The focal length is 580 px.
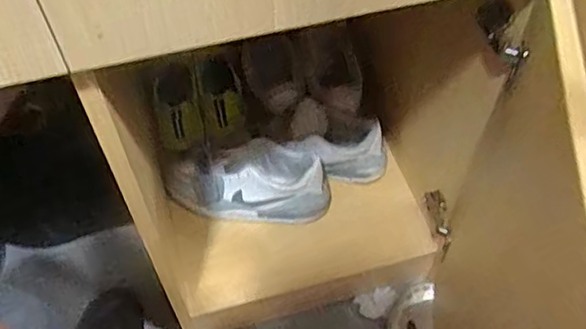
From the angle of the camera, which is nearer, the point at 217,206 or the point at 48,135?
the point at 217,206

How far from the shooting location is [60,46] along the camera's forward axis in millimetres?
396

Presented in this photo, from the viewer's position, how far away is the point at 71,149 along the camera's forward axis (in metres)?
1.13

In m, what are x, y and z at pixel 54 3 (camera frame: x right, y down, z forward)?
(-0.153, -0.104, 0.371)

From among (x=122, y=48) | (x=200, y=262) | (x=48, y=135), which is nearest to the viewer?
(x=122, y=48)

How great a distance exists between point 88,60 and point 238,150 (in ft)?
1.55

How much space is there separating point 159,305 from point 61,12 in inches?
23.16

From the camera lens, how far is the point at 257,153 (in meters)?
0.87

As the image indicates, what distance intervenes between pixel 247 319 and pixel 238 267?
3.85 inches

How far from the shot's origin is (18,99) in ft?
3.52

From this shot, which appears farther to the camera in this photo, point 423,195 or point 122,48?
point 423,195

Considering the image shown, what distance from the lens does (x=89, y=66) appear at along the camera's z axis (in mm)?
412

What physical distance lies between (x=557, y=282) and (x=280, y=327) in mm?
410

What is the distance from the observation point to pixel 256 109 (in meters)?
0.91

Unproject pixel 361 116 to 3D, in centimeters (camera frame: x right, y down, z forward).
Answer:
(10.7, -7.4, 89.5)

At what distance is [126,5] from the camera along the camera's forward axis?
1.275ft

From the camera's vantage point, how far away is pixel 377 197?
3.009 feet

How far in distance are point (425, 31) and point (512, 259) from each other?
13.01 inches

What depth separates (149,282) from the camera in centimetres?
88.2

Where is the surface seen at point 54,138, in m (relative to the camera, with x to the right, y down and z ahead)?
(-0.461, -0.050, 1.114)

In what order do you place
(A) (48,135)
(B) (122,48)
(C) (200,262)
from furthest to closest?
(A) (48,135)
(C) (200,262)
(B) (122,48)

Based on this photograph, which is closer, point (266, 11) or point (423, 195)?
point (266, 11)
